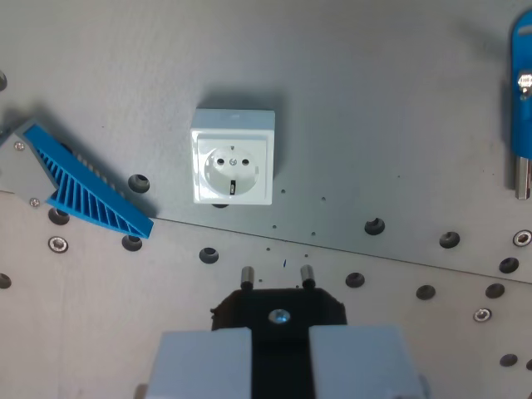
Operator: Is the white socket's width under 10 cm?
Robot: Yes.
Operator: What's the distance from my viewpoint to the white socket in centimetres? Tell me briefly.
Robot: The distance from the camera to the white socket is 34.9 cm.
